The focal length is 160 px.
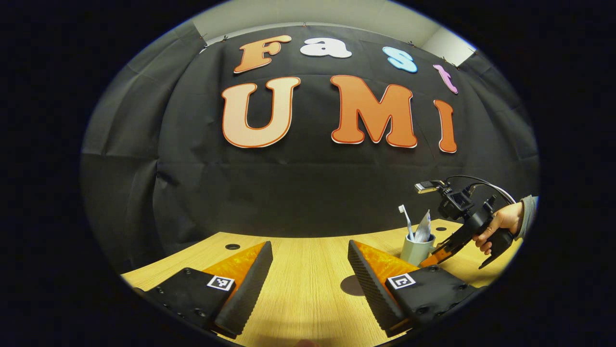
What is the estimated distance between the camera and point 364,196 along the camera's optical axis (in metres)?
0.548

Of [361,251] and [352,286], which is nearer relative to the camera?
[361,251]

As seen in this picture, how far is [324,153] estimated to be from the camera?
1.767 ft

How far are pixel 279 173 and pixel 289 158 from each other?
0.233 ft

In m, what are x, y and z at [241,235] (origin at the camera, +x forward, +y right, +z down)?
(0.547, -0.277, 0.286)

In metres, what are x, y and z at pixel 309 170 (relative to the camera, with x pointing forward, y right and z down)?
(0.545, 0.005, -0.019)

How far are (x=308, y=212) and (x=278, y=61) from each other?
77.0 centimetres

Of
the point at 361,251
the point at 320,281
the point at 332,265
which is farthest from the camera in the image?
the point at 332,265

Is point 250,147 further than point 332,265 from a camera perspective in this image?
Yes

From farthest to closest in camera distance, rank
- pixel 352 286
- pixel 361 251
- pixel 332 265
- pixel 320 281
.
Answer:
pixel 332 265 > pixel 320 281 > pixel 352 286 > pixel 361 251

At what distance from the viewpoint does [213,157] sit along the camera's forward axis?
1.775 ft

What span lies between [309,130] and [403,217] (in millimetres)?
569

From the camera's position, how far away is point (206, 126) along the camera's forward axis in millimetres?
518

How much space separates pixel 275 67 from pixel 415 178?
0.820 m

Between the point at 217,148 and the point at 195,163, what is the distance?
0.122 m

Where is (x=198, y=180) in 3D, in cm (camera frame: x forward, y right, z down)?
(51.2, -45.8, 2.6)

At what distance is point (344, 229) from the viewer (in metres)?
0.558

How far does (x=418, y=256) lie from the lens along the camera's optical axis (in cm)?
24.2

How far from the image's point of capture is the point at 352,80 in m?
0.504

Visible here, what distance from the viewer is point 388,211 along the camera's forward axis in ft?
1.802

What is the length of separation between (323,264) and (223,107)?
75.7 centimetres

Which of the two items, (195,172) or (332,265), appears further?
(195,172)

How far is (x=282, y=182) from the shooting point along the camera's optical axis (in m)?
0.550
